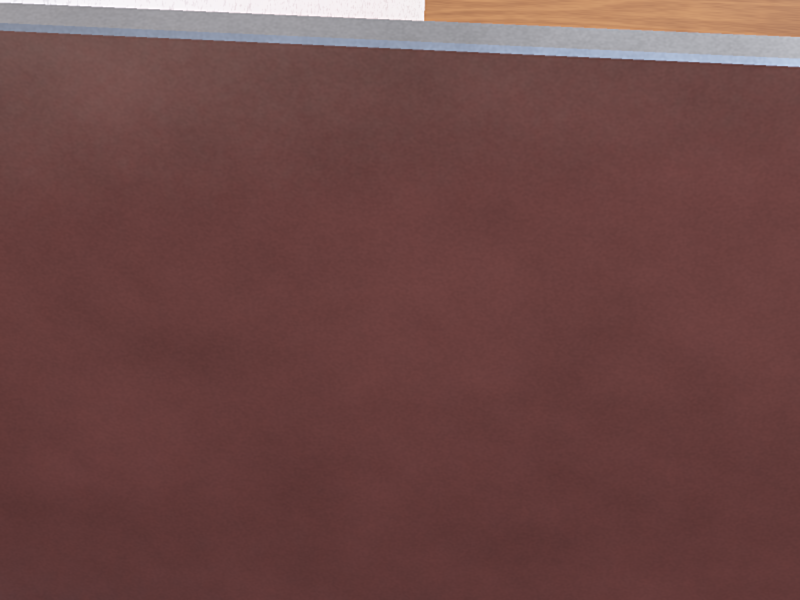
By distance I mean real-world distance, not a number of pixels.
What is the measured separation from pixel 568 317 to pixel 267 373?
0.226 ft

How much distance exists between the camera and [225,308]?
39.5 centimetres

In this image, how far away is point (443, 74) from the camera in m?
0.341

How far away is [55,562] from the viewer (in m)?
0.473

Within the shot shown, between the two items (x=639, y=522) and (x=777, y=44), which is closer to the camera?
(x=777, y=44)

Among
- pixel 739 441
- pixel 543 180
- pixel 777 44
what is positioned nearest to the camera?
pixel 777 44

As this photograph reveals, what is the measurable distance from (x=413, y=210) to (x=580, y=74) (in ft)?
0.158

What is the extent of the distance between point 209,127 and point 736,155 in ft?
0.326

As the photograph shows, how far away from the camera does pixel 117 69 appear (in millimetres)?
350

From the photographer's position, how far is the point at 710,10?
2.779 meters

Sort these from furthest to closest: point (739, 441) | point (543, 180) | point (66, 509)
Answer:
point (66, 509) → point (739, 441) → point (543, 180)

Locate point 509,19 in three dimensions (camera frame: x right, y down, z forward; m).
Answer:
(0.166, -0.426, 2.854)

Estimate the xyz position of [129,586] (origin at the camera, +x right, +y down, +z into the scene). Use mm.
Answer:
(-69, 73, 477)

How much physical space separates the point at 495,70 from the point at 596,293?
0.061 metres

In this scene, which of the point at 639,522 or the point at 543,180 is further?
the point at 639,522

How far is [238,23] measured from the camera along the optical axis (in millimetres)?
343

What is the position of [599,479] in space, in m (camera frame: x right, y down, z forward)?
(0.045, 0.040, 0.423)

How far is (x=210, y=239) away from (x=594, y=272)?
78mm

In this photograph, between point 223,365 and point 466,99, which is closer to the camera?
point 466,99

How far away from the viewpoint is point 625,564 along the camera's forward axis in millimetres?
446

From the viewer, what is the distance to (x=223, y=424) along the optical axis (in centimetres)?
42.4

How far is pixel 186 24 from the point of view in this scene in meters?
0.343

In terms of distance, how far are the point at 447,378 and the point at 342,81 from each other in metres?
0.084
